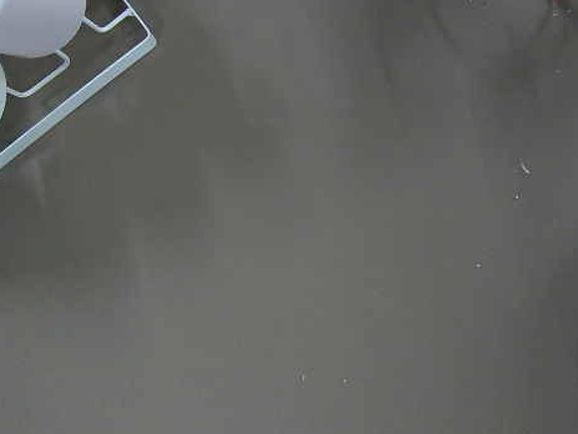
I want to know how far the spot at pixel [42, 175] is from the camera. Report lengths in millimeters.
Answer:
Looks like 421mm.
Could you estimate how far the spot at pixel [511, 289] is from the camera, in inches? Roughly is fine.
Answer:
Roughly 15in.
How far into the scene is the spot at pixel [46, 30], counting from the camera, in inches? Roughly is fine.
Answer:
I'd say 13in.
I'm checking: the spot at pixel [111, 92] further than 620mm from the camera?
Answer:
no
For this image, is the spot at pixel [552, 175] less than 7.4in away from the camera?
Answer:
no
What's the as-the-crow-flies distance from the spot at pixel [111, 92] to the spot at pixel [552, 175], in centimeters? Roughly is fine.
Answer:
~31cm
